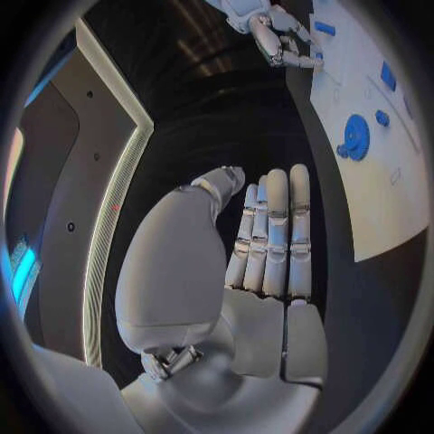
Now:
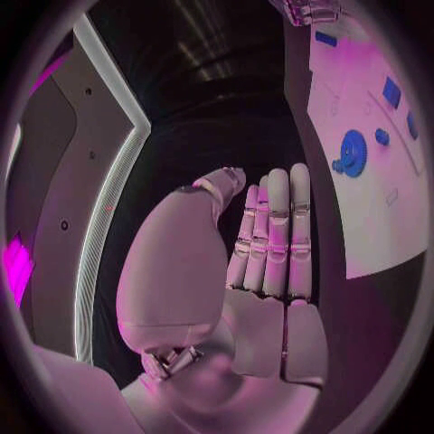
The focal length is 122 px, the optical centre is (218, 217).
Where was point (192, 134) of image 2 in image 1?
[195, 130]
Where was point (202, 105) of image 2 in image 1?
[204, 100]
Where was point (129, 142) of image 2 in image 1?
[132, 142]
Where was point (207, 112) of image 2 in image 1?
[209, 107]
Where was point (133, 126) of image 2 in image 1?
[136, 125]
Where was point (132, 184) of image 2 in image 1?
[137, 183]
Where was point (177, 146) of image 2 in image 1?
[181, 143]
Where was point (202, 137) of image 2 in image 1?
[205, 133]
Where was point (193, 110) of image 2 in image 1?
[194, 106]
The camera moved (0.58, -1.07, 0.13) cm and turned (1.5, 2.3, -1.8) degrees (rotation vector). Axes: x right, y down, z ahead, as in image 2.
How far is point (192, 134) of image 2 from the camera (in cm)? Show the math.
In image 1: (195, 130)
Lens distortion: too large to triangulate
Depth by eye ≈ 99.8 cm
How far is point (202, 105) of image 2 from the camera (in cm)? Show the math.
In image 1: (204, 100)
Lens distortion: too large to triangulate
Depth by eye ≈ 111.1 cm
